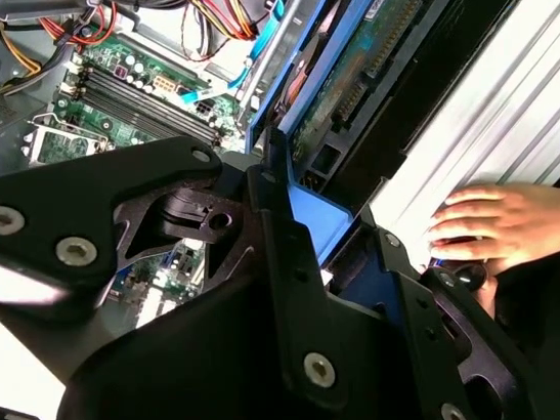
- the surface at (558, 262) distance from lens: 500 millimeters
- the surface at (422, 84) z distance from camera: 120 millimeters
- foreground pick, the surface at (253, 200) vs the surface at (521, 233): the surface at (253, 200)
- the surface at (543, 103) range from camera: 422 millimeters
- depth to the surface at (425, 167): 454 millimeters
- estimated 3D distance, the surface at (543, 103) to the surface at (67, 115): 487 millimeters
